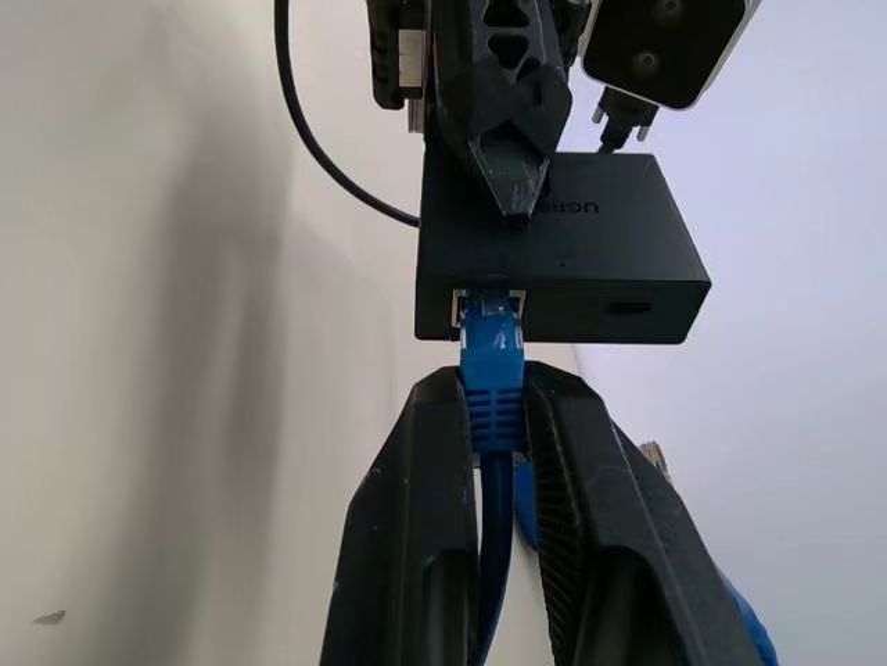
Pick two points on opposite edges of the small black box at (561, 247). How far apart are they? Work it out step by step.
Actual size ≈ 5.6 cm
Edges: (419, 241), (697, 254)
Apparent size = √((697 − 419)² + (254 − 241)²) = 278 px
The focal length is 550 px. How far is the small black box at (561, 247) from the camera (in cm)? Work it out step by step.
Distance = focal length × actual size / apparent size = 550 × 5.6 / 278 = 11.1 cm
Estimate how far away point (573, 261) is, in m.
0.106
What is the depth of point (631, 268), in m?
0.106
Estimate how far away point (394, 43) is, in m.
0.166
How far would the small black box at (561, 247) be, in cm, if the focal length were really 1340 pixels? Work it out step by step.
Distance = focal length × actual size / apparent size = 1340 × 5.6 / 278 = 27.0 cm
